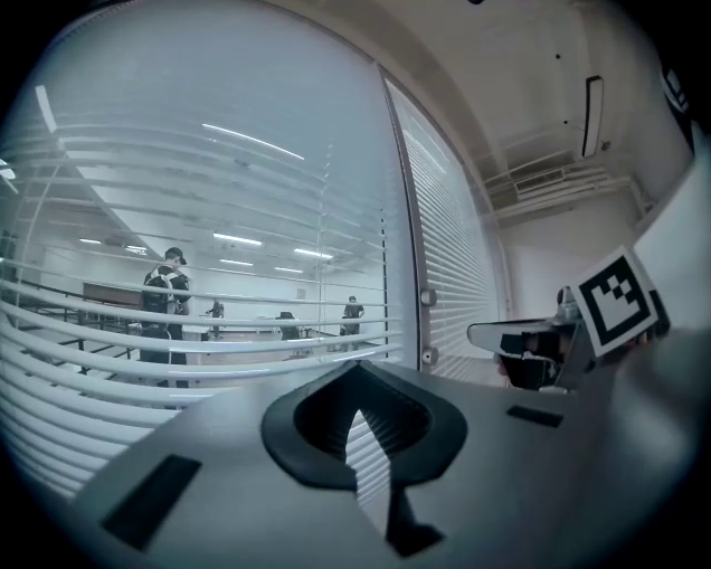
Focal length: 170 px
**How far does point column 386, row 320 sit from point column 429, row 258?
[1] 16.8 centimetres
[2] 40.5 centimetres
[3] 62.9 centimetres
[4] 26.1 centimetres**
1

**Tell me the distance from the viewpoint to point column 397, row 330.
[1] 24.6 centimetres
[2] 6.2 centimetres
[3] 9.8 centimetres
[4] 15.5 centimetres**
1

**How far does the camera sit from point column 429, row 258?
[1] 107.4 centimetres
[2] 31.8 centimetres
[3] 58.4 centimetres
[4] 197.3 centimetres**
2

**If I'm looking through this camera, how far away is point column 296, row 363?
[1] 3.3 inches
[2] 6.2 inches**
2

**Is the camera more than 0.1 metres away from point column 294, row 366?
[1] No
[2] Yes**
2

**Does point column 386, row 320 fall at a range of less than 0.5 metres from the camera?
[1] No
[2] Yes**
2

